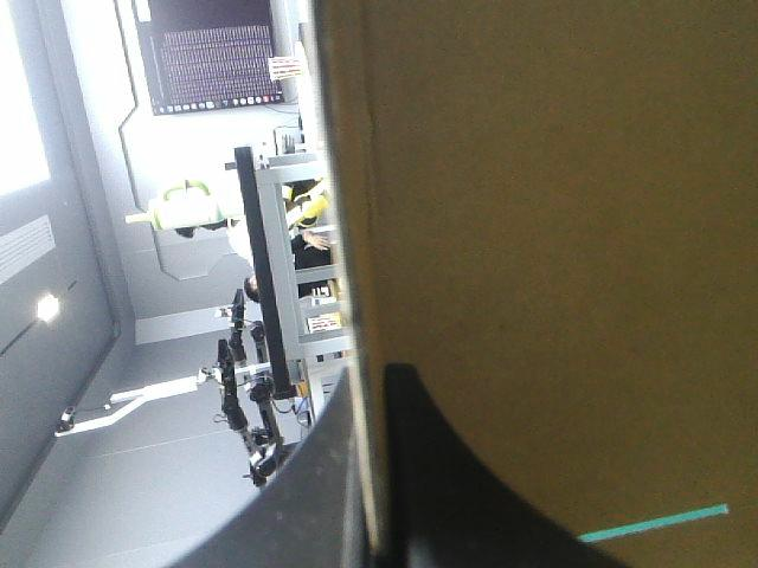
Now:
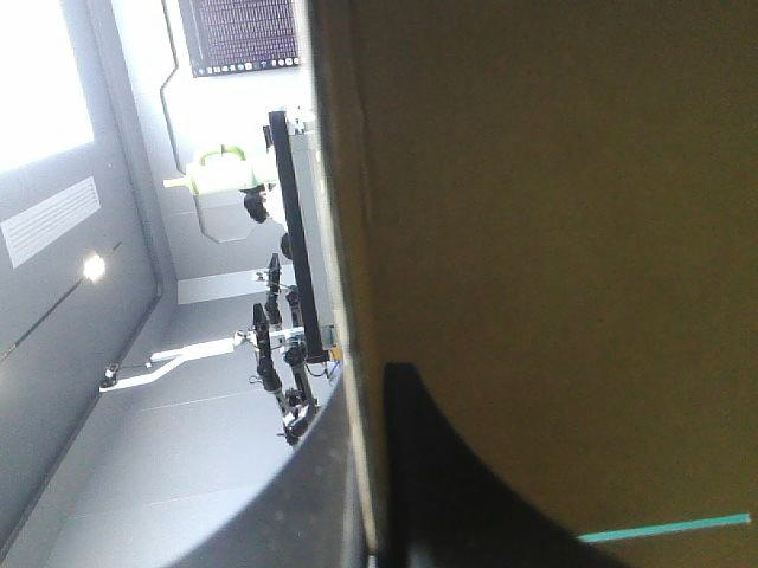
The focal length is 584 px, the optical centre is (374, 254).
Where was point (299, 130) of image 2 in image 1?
[264, 165]
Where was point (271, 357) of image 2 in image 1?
[237, 395]
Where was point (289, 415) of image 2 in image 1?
[256, 455]
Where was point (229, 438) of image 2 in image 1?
[192, 482]
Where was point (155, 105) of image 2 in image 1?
[114, 143]
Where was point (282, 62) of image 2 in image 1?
[244, 101]
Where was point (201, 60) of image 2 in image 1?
[162, 99]
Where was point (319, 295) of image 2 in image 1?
[286, 327]
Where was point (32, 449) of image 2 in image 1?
out of view
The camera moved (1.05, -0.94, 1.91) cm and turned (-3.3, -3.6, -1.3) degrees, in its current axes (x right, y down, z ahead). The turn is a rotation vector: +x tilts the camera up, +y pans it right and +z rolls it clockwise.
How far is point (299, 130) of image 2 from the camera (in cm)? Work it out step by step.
Match in image 1: (264, 165)
Lens distortion: small
With the camera's turn undone = (264, 165) rotated by (3.3, 3.6, 1.3) degrees = (303, 129)
Disparity in x = 303 - 299 = 4 px, too small to triangulate
Depth ~ 202.1 cm
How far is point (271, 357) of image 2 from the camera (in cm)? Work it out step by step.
Match in image 1: (237, 395)
Lens distortion: small
With the camera's turn undone = (237, 395) rotated by (3.3, 3.6, 1.3) degrees = (274, 356)
Disparity in x = 274 - 271 = 3 px, too small to triangulate
Depth ~ 239.1 cm
